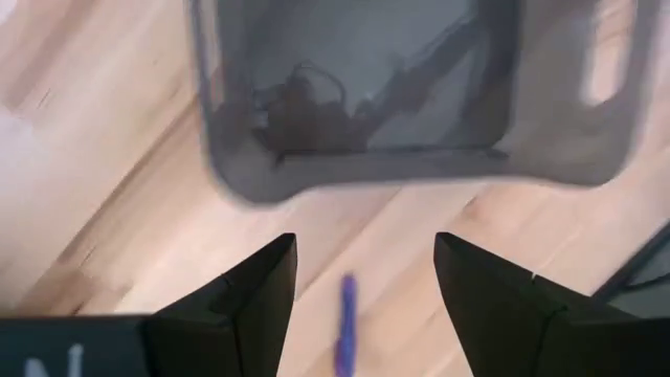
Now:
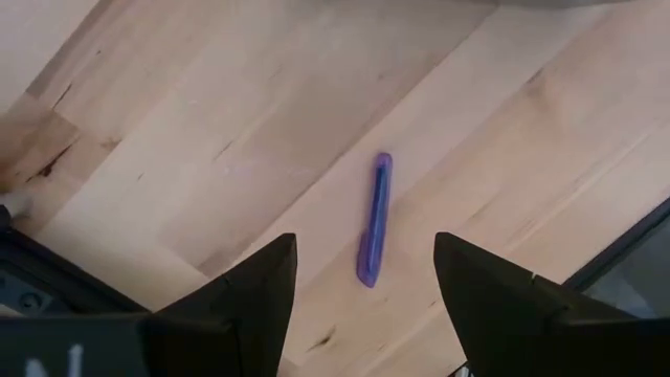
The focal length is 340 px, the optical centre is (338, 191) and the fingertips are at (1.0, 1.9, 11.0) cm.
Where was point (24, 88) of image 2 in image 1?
[56, 257]
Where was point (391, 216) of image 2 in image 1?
[360, 326]
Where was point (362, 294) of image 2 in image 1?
out of view
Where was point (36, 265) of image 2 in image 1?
out of view
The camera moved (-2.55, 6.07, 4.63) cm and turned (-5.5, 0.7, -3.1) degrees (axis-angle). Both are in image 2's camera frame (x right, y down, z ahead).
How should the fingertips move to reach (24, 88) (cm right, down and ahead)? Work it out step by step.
Same point in image 1: (56, 257)
Lens distortion: small
Corrected for the turn = (56, 257) rotated by (5.5, -0.7, 3.1) degrees = (50, 209)
Parallax in y = 209 − 88 = 121 px
Pixels from centre = 209 − 191 = 18 px
Depth = (focal length × move down − pixels from centre × move ahead) ÷ parallax = (340 × 6.07 − 18 × 4.63) ÷ 121 = (2063.8 − 83.34) ÷ 121 = 1980.46 ÷ 121 = 16.4 cm
Right of the camera ≈ -15.3 cm
Down from the camera ≈ -5.0 cm
From the fingertips = (right, down, depth) − fingertips = (-15.3, -5.0, 16.4) − (1.0, 1.9, 11.0) = (-16.3, -6.9, 5.4) cm
Between the fingers? no
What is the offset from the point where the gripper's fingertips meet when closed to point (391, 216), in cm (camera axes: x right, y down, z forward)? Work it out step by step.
Same point in image 1: (360, 326)
Lens distortion: small
Corrected for the turn = (360, 326) rotated by (5.5, -0.7, 3.1) degrees = (349, 290)
Parallax in y = 290 − 216 = 74 px
Pixels from centre = 290 − 191 = 99 px
Depth = (focal length × move down − pixels from centre × move ahead) ÷ parallax = (340 × 6.07 − 99 × 4.63) ÷ 74 = (2063.8 − 458.37) ÷ 74 = 1605.43 ÷ 74 = 21.7 cm
Right of the camera = (x − centre x) × depth ÷ focal length = (391 − 338) × 21.7 ÷ 340 = 3.4 cm
Down from the camera = (y − centre y) × depth ÷ focal length = (216 − 191) × 21.7 ÷ 340 = 1.6 cm
From the fingertips = (right, down, depth) − fingertips = (3.4, 1.6, 21.7) − (1.0, 1.9, 11.0) = (2.4, -0.3, 10.7) cm
Between the fingers? no
